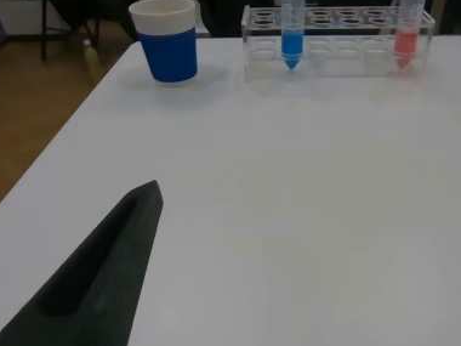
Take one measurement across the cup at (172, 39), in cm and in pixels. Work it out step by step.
True span ≈ 6.4 cm
Endpoints: (139, 40), (194, 39)
Span in pixels = √((194 - 139)² + (40 - 39)²) = 55 px
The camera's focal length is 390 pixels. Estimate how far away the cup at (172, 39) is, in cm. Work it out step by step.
Distance from the camera = focal length × true span / span in pixels = 390 × 6.4 / 55 = 45.4 cm
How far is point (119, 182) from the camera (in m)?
0.36
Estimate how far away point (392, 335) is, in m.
0.24
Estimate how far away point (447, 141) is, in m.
0.41
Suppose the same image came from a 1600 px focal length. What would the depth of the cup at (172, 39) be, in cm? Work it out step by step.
Distance from the camera = focal length × true span / span in pixels = 1600 × 6.4 / 55 = 186.2 cm
